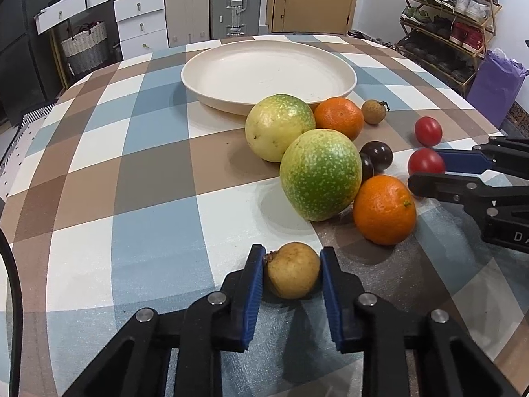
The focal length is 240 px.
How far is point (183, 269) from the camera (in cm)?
13.7
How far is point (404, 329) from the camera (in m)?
0.063
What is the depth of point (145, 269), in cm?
13.2
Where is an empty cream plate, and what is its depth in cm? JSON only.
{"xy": [205, 74], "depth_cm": 28.8}
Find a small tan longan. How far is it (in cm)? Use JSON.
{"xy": [294, 275], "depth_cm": 10.8}
